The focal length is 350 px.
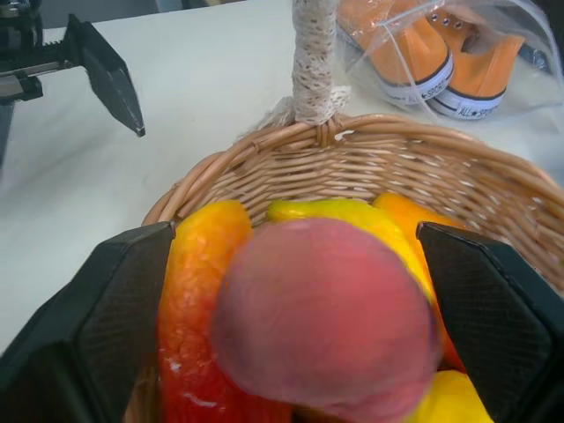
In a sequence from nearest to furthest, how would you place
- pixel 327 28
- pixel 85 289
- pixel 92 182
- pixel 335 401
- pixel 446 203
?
pixel 85 289 < pixel 335 401 < pixel 327 28 < pixel 446 203 < pixel 92 182

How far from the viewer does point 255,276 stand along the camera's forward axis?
4.16 inches

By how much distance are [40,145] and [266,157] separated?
0.813 ft

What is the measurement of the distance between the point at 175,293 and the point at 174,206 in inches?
1.63

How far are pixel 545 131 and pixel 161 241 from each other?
1.241 feet

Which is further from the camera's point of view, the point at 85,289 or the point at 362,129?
the point at 362,129

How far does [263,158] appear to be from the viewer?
0.176m

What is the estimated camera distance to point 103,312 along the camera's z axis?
0.198 feet

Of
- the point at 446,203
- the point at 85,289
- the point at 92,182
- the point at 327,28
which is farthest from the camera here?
the point at 92,182

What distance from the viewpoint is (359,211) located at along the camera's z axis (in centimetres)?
17.2

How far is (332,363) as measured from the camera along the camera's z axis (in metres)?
0.082

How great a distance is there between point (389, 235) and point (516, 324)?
0.317ft

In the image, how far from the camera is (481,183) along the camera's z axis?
0.599 feet

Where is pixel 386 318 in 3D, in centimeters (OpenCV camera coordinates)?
(2.8, 2.8, 9.0)

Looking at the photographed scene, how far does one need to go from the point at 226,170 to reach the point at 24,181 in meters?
0.222

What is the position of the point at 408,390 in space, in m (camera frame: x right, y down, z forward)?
(0.033, 0.046, 0.088)

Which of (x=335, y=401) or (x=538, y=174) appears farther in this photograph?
(x=538, y=174)

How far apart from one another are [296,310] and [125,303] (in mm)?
42

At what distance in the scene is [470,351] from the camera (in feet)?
0.246

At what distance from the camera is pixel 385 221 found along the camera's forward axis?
0.546ft

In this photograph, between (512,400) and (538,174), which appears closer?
(512,400)

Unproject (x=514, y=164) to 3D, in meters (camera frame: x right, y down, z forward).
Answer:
(0.114, -0.022, 0.167)

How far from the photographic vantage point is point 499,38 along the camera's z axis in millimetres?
300
